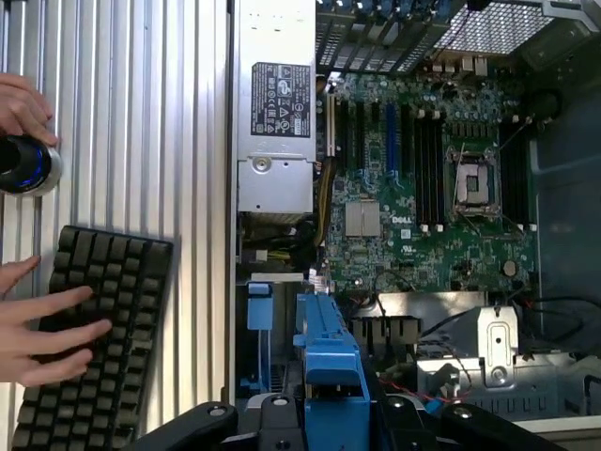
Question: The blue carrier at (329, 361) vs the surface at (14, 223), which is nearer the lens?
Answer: the blue carrier at (329, 361)

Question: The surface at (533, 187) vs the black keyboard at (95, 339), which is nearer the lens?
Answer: the black keyboard at (95, 339)

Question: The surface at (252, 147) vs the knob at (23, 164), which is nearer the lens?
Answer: the surface at (252, 147)

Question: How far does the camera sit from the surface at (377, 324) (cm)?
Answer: ~40.3cm

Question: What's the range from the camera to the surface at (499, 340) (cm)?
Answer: ~40.0cm

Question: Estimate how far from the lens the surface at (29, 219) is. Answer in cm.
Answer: ~42.8cm

